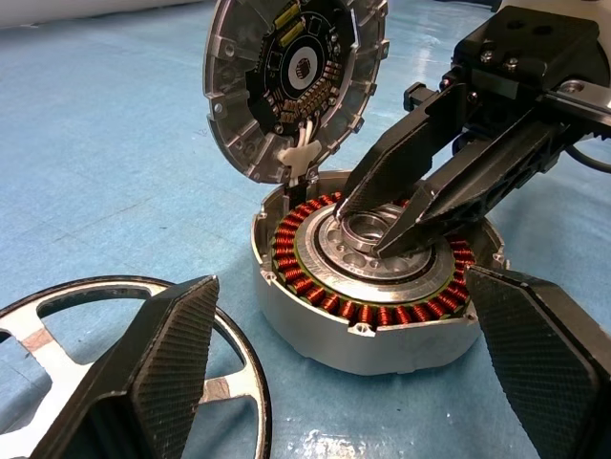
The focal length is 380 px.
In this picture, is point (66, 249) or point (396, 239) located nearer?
point (396, 239)

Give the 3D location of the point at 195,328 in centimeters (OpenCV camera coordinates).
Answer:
(-2.6, 2.2, 8.7)

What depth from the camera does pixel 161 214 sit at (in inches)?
7.65

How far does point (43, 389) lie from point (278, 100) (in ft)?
0.41

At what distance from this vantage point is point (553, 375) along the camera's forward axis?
0.07 metres

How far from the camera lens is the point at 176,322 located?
2.99 inches

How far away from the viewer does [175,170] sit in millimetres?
224

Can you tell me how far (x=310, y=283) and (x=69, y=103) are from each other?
26.0 centimetres

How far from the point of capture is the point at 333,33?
13.9 centimetres

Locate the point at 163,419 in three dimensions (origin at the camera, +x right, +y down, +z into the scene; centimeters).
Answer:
(-2.6, 3.5, 6.9)

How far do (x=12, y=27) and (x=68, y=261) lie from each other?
1.303 ft

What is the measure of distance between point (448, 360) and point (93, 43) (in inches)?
17.31

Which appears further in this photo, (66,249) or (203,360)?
(66,249)

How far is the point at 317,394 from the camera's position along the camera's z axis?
131 millimetres

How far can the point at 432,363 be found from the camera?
0.12 m

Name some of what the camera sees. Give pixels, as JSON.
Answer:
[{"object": "small metal ring", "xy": [375, 228]}]

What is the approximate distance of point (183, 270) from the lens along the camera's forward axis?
0.553 feet

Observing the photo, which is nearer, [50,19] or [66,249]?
[66,249]
